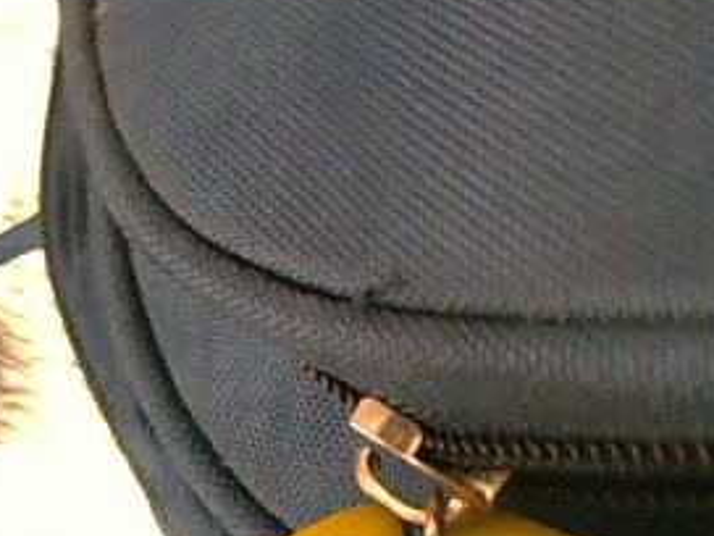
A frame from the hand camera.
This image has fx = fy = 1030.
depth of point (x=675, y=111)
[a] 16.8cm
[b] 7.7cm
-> b
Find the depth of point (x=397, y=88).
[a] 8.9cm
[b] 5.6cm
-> a
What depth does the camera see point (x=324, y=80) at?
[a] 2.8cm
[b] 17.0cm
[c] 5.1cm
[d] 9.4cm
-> d
